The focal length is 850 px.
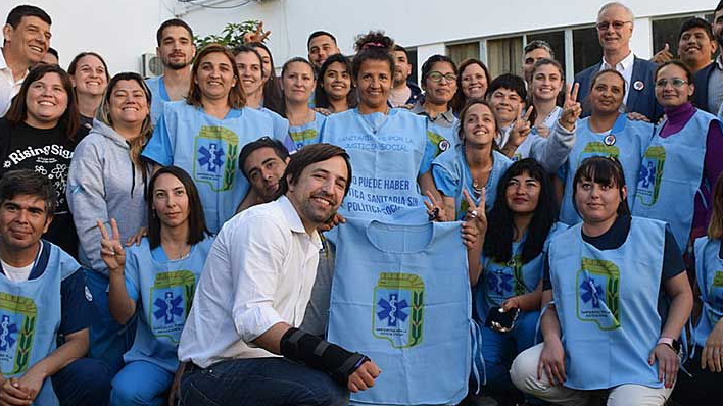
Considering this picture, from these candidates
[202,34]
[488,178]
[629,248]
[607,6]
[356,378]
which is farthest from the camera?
[202,34]

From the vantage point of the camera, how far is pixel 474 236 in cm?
423

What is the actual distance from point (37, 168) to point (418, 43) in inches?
353

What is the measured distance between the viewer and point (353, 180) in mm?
4345

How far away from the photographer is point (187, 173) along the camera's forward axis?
13.8ft

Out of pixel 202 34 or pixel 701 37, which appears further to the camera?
pixel 202 34

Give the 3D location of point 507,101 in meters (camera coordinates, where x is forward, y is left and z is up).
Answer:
(4.92, -0.85, 0.59)

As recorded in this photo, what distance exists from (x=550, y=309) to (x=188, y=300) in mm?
1734

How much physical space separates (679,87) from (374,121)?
1.60m

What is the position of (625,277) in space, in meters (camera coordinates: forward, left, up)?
(3.79, -1.21, -0.34)

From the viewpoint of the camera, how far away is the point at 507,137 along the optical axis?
483 centimetres

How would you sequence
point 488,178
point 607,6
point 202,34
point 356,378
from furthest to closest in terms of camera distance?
1. point 202,34
2. point 607,6
3. point 488,178
4. point 356,378

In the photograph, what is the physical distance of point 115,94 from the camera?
437 cm

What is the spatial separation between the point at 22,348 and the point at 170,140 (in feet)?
4.16

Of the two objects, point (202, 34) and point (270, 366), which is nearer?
point (270, 366)

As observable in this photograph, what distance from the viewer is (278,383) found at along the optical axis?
3077 millimetres

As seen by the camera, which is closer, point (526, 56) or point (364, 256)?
point (364, 256)

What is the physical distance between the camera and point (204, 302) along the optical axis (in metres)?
3.29

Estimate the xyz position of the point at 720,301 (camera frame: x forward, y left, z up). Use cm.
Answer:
(373, -163, -45)

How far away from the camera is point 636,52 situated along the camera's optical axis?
1057 cm

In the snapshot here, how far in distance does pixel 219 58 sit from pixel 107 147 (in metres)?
0.74

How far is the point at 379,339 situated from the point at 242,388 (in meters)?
1.13

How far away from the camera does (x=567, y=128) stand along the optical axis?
14.4 ft
